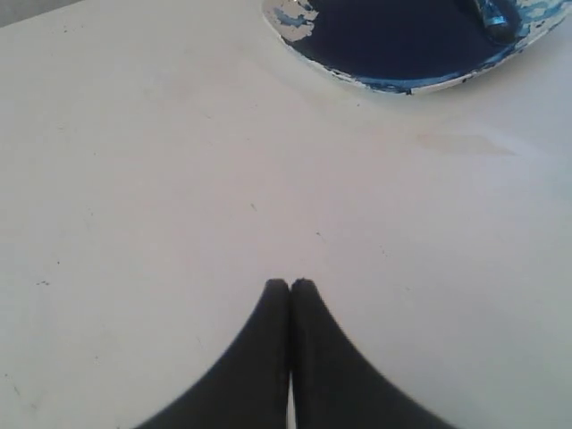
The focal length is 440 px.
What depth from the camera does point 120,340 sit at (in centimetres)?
24.4

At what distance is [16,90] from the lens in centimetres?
44.4

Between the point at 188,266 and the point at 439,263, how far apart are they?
149 mm

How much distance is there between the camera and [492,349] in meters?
0.215

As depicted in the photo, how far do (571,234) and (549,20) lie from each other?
218 mm

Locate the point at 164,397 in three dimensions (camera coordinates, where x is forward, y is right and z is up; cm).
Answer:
(22.1, -6.0, -10.1)

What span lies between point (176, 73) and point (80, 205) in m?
0.173

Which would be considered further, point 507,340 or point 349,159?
point 349,159

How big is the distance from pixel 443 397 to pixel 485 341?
3.6 cm

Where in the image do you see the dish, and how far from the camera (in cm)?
[375,80], 35.2 cm

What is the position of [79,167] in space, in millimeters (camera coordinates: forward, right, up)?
(350, -162, 21)

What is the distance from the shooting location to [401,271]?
25.1 centimetres

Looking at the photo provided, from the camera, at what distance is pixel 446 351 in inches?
8.55

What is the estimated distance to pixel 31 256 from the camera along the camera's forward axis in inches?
11.52

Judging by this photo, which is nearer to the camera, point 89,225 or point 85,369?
point 85,369

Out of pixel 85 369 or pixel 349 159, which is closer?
pixel 85 369

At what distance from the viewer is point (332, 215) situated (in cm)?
28.8

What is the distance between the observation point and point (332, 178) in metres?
0.311
